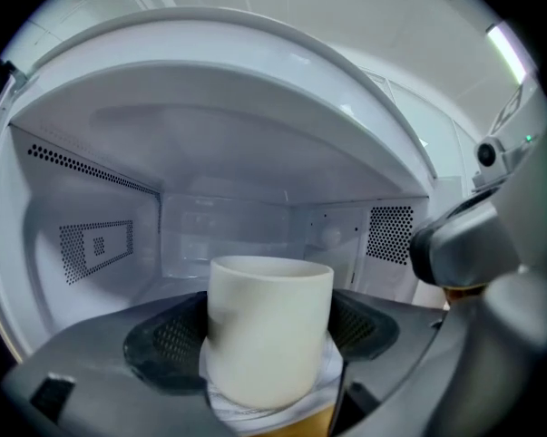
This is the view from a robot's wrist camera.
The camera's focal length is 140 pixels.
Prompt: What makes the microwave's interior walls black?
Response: They aren't black; they're whitish.

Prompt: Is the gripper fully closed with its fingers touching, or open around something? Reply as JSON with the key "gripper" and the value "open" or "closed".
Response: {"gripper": "open"}

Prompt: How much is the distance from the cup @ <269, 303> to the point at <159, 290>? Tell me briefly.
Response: Just about 10.1 inches.

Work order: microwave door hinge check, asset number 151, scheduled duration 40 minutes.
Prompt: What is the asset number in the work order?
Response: The asset number is 151.

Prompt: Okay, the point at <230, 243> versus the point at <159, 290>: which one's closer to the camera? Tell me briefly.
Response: That's the point at <159, 290>.

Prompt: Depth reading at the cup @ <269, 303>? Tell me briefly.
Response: Roughly 1.9 inches from the viewpoint.

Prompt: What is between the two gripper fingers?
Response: A plain whitish cup

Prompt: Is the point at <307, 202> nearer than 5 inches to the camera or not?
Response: no

